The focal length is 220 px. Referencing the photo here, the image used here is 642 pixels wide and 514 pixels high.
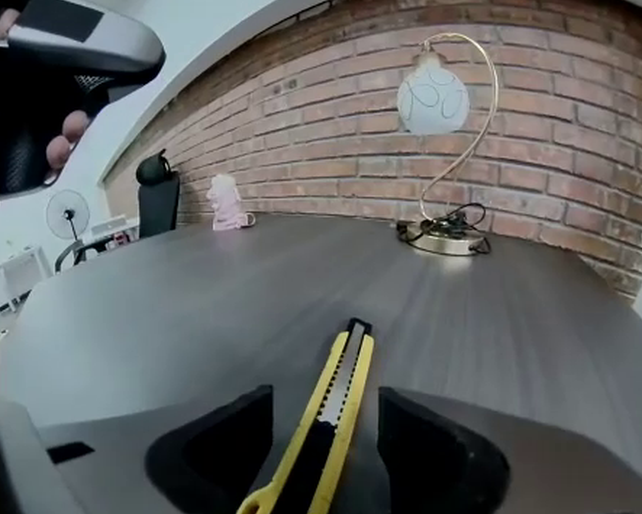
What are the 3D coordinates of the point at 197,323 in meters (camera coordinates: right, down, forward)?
(-0.125, 0.065, 0.199)

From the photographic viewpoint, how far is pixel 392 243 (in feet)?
1.329

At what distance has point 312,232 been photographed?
51.6 centimetres

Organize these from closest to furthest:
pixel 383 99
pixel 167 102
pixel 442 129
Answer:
pixel 442 129, pixel 383 99, pixel 167 102

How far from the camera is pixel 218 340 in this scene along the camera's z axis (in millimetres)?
173

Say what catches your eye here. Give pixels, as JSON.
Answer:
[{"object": "utility knife", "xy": [321, 436]}]

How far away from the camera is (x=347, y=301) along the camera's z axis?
8.81 inches

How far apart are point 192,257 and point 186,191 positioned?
3.301 feet

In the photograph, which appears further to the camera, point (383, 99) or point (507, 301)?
point (383, 99)

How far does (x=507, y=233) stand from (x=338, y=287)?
1.568 feet

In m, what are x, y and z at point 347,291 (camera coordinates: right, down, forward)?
(0.029, 0.039, 0.244)

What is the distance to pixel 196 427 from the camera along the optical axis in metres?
0.050

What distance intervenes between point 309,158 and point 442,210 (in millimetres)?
428

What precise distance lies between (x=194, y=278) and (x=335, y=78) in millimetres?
641

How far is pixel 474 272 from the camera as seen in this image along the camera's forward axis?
0.891 feet

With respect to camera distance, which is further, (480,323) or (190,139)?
(190,139)

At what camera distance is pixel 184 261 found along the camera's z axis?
0.383 metres

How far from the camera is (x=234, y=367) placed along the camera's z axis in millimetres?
145
